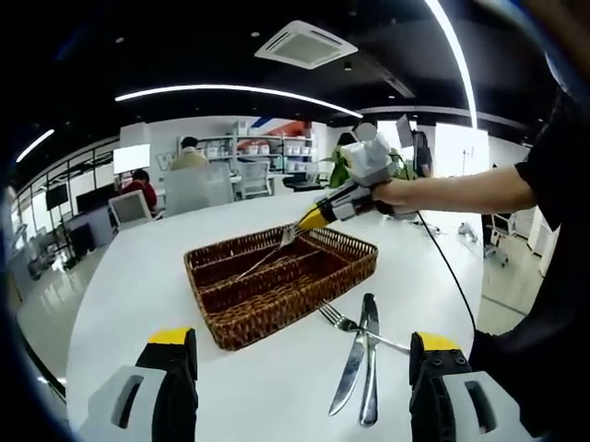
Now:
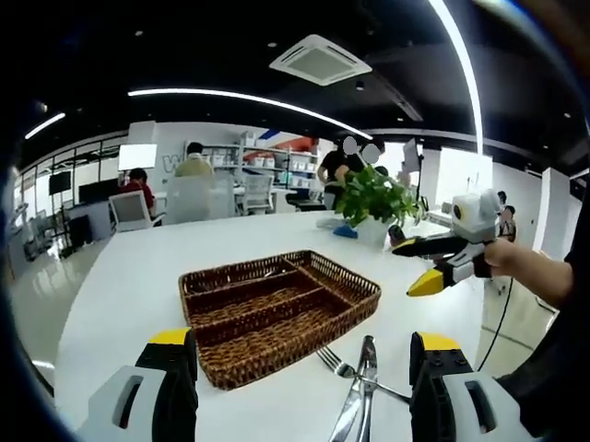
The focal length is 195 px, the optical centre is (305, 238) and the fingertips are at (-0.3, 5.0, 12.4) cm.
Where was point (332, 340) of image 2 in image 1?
[333, 298]
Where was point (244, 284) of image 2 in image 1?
[246, 254]
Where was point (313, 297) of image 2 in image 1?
[313, 261]
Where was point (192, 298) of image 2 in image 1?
[197, 270]
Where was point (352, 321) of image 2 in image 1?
[351, 280]
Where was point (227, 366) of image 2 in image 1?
[231, 321]
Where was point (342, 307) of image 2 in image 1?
[340, 266]
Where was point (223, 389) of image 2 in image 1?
[230, 349]
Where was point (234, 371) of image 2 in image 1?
[239, 327]
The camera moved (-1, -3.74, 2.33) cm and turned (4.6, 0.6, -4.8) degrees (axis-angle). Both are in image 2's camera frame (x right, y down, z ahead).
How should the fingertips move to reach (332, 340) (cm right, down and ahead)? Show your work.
Same point in image 1: (333, 298)
Lens distortion: too large to triangulate
Estimated depth ≈ 28.8 cm
Right of the camera ≈ 4.4 cm
Down from the camera ≈ 17.0 cm
From the fingertips = (right, down, depth) − fingertips = (4.4, 17.0, 28.8) − (-0.3, 5.0, 12.4) = (4.7, 12.0, 16.4) cm
Would closing now pinch that exact spot? no
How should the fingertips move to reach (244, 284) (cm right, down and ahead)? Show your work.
Same point in image 1: (246, 254)
Lens distortion: too large to triangulate
Estimated depth ≈ 35.3 cm
Right of the camera ≈ -11.7 cm
Down from the camera ≈ 9.0 cm
From the fingertips = (right, down, depth) − fingertips = (-11.7, 9.0, 35.3) − (-0.3, 5.0, 12.4) = (-11.4, 4.0, 22.9) cm
Would closing now pinch that exact spot? no
